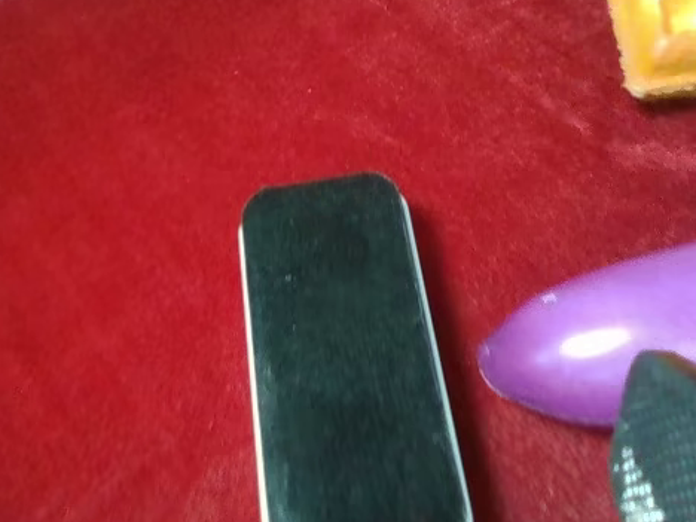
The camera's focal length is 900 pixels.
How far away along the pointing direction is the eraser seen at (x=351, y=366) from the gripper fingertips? Roughly 15.2 cm
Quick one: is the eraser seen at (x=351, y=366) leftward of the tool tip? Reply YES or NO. NO
